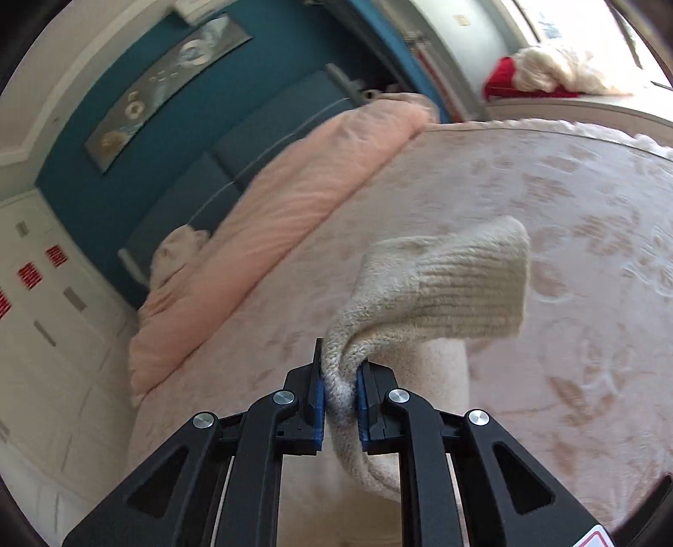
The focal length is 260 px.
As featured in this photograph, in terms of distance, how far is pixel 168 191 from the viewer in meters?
1.339

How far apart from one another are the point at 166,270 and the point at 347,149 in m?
1.067

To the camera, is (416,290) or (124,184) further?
(124,184)

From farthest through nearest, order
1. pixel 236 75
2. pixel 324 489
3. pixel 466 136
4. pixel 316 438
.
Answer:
pixel 236 75
pixel 466 136
pixel 324 489
pixel 316 438

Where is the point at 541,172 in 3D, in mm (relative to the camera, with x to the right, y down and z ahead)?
(381, -208, 345)

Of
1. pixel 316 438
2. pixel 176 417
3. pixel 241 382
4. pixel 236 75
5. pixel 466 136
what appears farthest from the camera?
pixel 236 75

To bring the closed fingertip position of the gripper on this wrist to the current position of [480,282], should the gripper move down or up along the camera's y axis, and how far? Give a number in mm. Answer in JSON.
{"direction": "up", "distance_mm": 37}

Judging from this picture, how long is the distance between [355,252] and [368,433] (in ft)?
1.692

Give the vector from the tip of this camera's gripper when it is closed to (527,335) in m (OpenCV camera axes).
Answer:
(0.197, 0.017, 0.088)

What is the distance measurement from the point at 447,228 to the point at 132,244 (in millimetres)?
1873

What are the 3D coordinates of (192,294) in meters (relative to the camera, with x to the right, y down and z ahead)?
(-0.470, 0.035, 0.747)

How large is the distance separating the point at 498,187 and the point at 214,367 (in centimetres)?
77.0

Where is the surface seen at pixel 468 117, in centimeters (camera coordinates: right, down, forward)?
(80.5, -102.9, 122.6)

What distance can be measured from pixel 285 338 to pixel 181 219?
1.338m

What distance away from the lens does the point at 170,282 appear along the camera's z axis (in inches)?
39.60

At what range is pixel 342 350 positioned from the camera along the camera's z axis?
0.100 m

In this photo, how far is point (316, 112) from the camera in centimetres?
134.7

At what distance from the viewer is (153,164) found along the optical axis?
1.319 meters

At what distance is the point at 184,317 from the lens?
0.736 m

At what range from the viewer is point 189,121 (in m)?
1.275

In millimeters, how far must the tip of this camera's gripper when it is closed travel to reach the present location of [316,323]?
341

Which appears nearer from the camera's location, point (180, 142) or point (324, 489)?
point (324, 489)

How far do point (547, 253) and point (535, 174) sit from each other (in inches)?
8.60

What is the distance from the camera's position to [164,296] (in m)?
0.962

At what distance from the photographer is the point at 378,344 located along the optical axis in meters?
0.100

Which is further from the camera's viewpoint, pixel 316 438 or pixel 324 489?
pixel 324 489

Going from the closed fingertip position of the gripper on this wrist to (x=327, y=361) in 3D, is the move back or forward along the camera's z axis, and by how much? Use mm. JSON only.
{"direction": "back", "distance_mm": 33}
